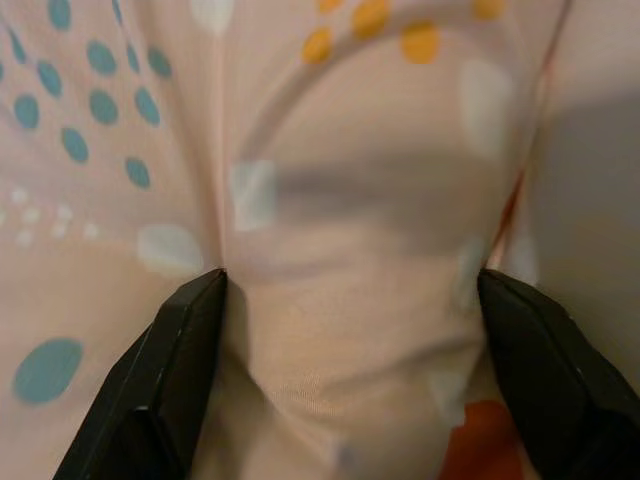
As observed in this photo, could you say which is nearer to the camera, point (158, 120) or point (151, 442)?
point (151, 442)

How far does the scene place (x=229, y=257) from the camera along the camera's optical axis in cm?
10.1

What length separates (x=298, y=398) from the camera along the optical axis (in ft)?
0.290

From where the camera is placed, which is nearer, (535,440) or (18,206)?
(535,440)

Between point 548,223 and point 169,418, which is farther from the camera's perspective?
point 548,223

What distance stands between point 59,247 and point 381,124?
0.091 metres

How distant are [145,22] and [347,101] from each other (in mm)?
54

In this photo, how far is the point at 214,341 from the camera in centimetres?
9.2

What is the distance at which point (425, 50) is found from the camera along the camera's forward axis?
0.081 m

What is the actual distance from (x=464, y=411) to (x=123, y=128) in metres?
0.108

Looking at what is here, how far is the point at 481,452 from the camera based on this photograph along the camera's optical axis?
83 mm

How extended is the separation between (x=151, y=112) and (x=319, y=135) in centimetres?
5.1

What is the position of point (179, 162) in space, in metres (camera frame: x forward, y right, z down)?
(0.107, -0.037, -0.019)

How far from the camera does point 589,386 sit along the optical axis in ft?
0.229

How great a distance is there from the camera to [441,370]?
0.298 ft

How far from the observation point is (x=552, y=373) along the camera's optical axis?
7.2 cm

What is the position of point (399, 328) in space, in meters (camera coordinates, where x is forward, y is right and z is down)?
(0.088, 0.017, 0.020)

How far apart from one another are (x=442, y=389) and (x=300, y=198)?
53 millimetres

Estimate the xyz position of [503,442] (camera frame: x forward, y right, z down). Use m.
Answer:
(0.086, 0.039, 0.044)

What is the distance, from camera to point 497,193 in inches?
3.85
